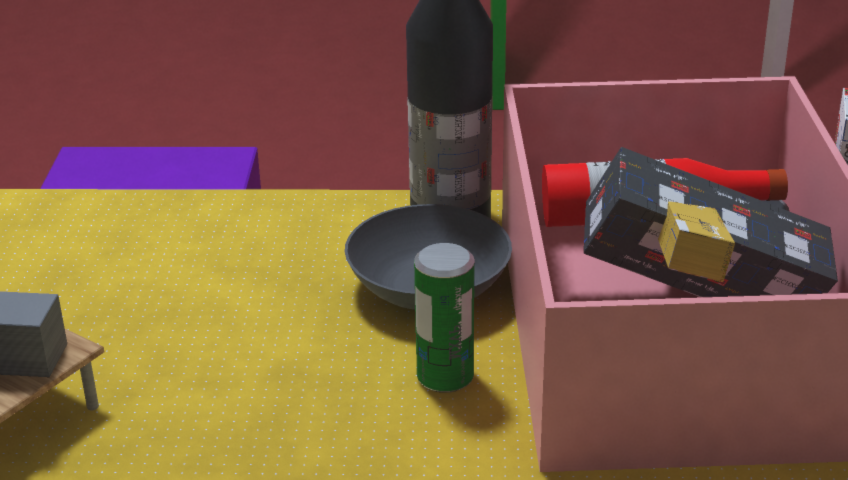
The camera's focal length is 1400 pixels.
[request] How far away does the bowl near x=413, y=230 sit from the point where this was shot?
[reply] around 1.47 metres
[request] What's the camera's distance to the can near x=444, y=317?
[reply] around 1.23 metres
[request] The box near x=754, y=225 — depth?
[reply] around 1.24 metres
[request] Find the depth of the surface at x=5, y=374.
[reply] around 1.21 metres
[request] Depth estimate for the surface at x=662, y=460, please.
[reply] around 1.19 metres
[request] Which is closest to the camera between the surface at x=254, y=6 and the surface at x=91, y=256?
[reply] the surface at x=91, y=256
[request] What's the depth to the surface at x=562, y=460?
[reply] around 1.18 metres
